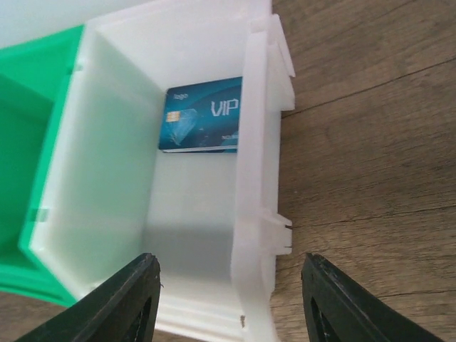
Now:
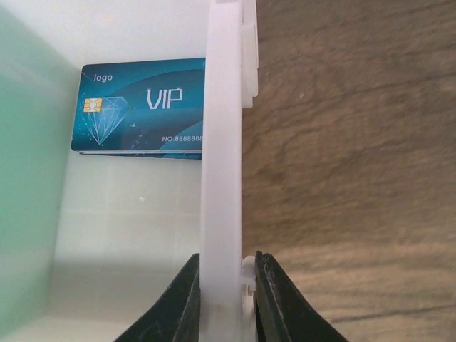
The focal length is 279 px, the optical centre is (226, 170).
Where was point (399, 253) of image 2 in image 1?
out of view
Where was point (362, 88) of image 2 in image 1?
[395, 292]
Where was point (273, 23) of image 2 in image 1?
[300, 212]
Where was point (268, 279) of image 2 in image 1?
on the gripper
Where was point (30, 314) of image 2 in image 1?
out of view
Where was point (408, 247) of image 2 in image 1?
out of view
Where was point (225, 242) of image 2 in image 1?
moved
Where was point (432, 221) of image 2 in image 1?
out of view
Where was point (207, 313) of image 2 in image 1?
moved
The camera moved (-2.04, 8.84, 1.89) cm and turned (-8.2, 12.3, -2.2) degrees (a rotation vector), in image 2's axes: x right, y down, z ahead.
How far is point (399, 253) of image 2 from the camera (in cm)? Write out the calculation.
Match in image 1: out of view, so can't triangulate
Estimated depth ≈ 13.5 cm
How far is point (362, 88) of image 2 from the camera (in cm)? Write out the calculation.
Match in image 1: (395, 292)
Lens distortion: small
With the camera's turn undone = (395, 292) rotated by (8.2, -12.3, 2.2) degrees = (312, 242)
Shift in y = 242 − 88 = 154 px
Pixels from centre = 242 − 170 = 72 px
Depth = (focal length × move down − pixels from centre × move ahead) / shift = (279 × 8.84 − 72 × 1.89) / 154 = (2466.36 − 136.08) / 154 = 2330.28 / 154 = 15.1 cm
